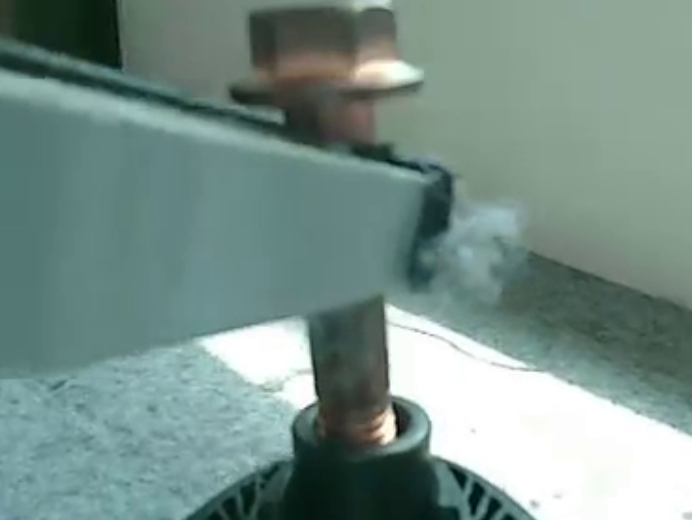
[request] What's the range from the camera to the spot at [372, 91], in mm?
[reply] approx. 95 millimeters
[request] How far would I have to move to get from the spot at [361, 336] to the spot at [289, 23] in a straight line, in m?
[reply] approx. 0.038 meters
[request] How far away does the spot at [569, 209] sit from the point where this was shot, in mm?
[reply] approx. 522 millimeters
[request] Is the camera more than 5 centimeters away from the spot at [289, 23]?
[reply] yes
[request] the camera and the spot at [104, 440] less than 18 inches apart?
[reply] yes
